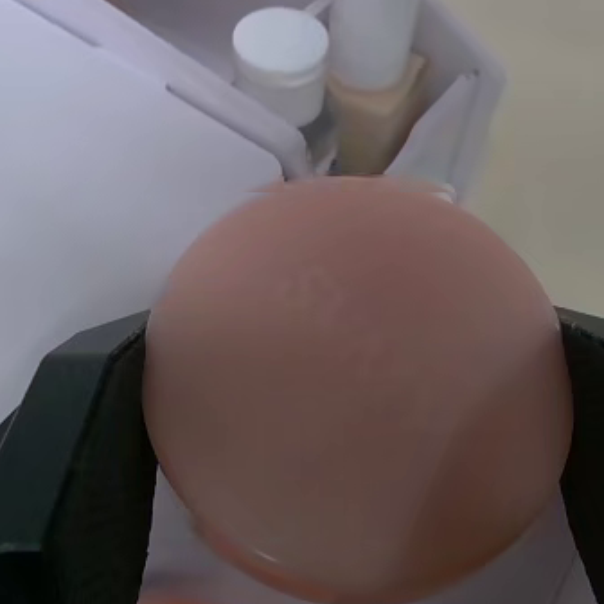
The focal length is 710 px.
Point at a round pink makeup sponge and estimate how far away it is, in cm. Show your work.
Location: (358, 390)
Opposite edges: (248, 203), (467, 573)
Apparent span = √((467 − 248)² + (573 − 203)²) = 430 px
Actual span ≈ 5.1 cm
Depth = focal length × actual span / apparent span = 710 × 5.1 / 430 = 8.4 cm
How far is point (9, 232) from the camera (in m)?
0.127
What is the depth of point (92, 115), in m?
0.144
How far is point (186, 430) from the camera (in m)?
0.078
